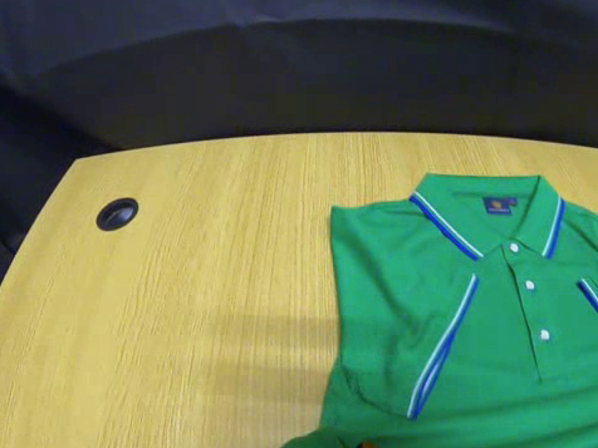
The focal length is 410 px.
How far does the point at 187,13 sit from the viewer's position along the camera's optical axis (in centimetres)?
37.8

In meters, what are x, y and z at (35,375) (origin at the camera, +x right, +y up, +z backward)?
(-0.249, -0.139, -0.287)

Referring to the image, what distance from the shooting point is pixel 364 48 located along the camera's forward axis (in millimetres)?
406

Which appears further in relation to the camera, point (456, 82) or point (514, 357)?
point (456, 82)

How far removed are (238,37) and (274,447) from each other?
0.443 meters

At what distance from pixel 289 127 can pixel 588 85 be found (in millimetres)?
394

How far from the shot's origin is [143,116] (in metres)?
0.482

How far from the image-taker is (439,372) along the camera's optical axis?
0.256 m

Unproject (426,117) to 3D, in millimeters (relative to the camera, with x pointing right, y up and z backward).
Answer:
(153, 157, -472)

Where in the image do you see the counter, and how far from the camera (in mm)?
(156,360), 292 mm

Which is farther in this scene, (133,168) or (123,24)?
(133,168)

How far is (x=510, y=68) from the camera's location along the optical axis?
0.400 metres

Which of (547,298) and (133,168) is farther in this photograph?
(133,168)

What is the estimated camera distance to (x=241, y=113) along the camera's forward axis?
0.486m

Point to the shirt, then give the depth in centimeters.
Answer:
(521, 335), 27.0 centimeters

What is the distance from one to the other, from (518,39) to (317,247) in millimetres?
354

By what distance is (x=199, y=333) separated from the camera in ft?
1.018

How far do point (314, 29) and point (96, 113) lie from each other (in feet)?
0.977

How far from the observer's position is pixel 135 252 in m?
0.392
